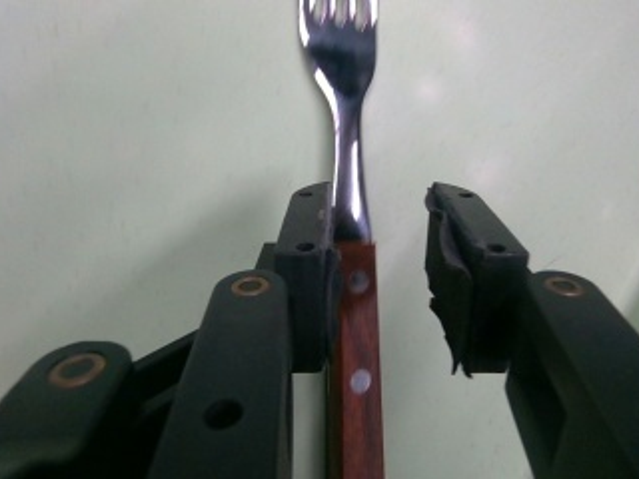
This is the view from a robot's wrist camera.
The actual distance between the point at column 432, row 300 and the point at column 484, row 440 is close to 7.3 cm.
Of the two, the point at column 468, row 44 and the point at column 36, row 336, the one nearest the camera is the point at column 36, row 336.
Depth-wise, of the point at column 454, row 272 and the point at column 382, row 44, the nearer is the point at column 454, row 272.
